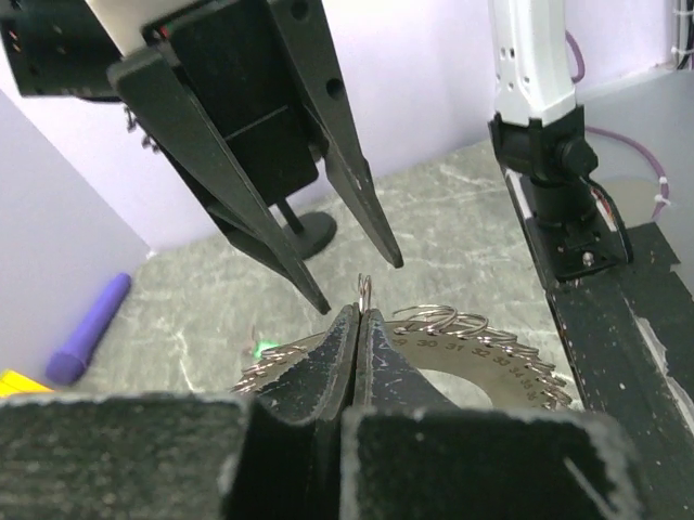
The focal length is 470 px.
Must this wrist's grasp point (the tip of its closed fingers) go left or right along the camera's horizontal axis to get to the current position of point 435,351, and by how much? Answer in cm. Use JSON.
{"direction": "right", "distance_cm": 2.5}

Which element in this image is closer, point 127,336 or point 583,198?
point 583,198

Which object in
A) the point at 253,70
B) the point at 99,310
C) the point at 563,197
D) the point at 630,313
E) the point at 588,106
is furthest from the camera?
the point at 99,310

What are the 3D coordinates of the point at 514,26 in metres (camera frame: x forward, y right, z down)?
(0.384, 0.142, -0.197)

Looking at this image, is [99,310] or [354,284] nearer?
[354,284]

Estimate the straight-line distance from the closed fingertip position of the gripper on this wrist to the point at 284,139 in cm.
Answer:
12.2

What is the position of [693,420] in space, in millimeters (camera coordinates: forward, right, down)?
(325, 258, 120)

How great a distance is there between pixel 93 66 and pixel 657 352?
446 millimetres

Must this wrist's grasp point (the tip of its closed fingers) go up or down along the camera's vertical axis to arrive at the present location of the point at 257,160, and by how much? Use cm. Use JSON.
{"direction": "up", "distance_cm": 6.8}

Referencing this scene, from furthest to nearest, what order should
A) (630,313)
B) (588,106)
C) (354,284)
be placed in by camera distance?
(588,106) > (354,284) > (630,313)

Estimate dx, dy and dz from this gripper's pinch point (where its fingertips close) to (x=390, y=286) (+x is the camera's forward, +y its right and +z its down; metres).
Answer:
(0.435, 0.051, 0.015)

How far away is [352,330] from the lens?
120mm

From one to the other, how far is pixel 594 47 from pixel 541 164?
37.9 centimetres

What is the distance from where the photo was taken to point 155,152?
2.802 feet

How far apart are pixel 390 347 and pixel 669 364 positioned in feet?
1.192

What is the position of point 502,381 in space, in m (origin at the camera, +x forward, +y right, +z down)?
(0.170, 0.058, 0.046)

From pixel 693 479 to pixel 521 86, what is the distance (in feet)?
1.111

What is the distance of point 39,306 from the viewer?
0.749m

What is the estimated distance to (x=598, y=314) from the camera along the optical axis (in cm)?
42.5

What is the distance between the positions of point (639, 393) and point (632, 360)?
0.106ft

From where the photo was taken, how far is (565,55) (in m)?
0.401

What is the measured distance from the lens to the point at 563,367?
1.331 ft

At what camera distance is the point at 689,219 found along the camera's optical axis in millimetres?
453

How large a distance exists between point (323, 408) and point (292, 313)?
0.564m

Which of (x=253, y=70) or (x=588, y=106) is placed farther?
(x=588, y=106)

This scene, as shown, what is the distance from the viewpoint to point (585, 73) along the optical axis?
0.697m

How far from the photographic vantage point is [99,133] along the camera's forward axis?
84.1cm
